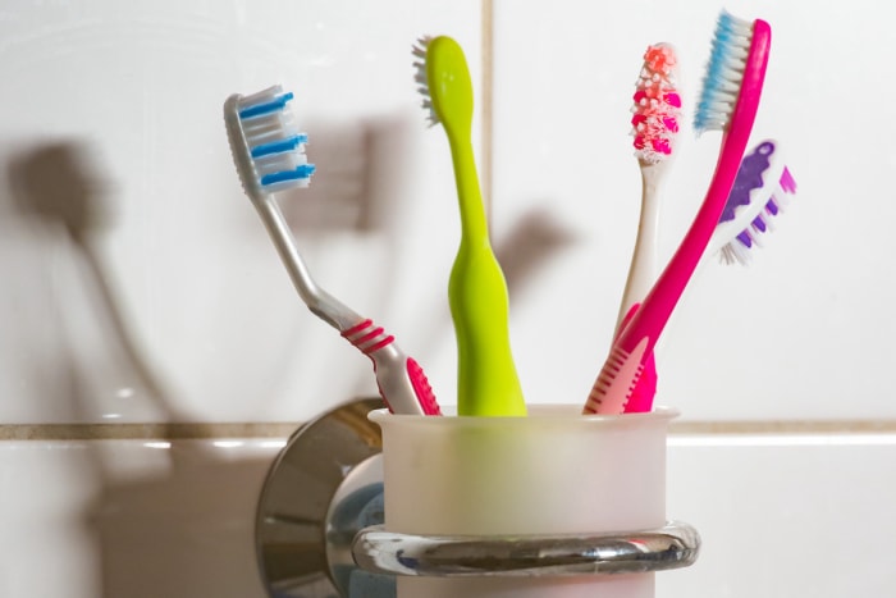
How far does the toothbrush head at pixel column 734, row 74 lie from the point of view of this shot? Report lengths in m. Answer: 0.428
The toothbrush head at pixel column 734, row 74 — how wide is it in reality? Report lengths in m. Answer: 0.014
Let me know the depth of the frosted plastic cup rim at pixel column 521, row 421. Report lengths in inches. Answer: 15.8
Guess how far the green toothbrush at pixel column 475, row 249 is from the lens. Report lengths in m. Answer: 0.426
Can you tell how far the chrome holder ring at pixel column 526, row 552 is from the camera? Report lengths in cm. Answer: 39.6
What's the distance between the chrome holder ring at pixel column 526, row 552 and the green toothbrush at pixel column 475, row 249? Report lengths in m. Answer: 0.078
